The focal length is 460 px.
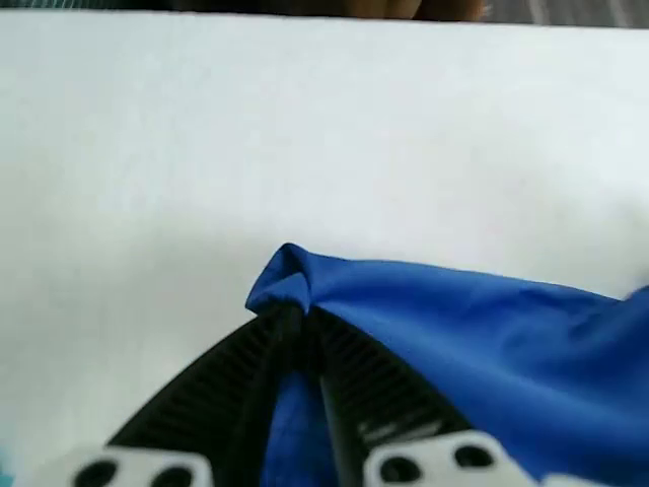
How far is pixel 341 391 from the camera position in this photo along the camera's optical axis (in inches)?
3.80

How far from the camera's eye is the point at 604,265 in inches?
10.21

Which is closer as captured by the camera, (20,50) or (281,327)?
(281,327)

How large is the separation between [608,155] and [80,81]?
33.6cm

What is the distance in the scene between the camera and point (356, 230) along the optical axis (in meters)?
0.262

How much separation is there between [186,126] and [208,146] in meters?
0.021

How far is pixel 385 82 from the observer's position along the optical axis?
30.1 centimetres

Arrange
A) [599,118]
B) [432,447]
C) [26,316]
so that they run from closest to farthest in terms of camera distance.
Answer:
[432,447], [26,316], [599,118]

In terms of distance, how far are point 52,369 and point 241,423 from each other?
0.190 m

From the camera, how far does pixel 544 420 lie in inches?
7.93

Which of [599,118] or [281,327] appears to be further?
[599,118]

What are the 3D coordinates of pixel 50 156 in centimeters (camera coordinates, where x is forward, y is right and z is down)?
(27.3, -16.2, -5.2)

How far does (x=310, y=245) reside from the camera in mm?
258

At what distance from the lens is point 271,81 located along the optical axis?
0.298 m

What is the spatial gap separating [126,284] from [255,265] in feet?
0.226

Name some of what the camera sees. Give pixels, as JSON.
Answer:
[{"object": "blue shirt", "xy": [477, 326]}]

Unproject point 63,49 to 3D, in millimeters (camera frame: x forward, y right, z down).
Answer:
(302, -171, -128)

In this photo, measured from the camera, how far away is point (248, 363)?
104 mm
